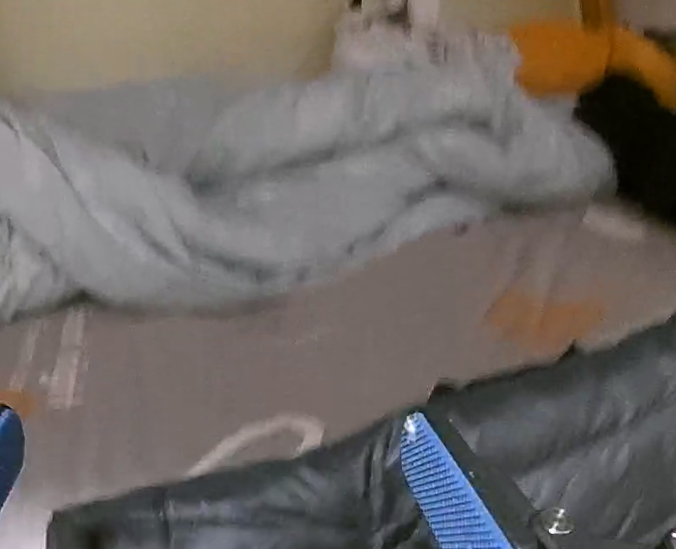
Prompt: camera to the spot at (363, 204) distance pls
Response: Somewhere near 69.4 cm.

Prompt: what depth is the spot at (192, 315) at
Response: It's 58.6 cm away.

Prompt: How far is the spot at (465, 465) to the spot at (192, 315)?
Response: It's about 52.5 cm.

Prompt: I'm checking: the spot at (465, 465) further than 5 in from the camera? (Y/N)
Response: N

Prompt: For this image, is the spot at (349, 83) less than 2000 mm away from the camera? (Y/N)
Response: Y

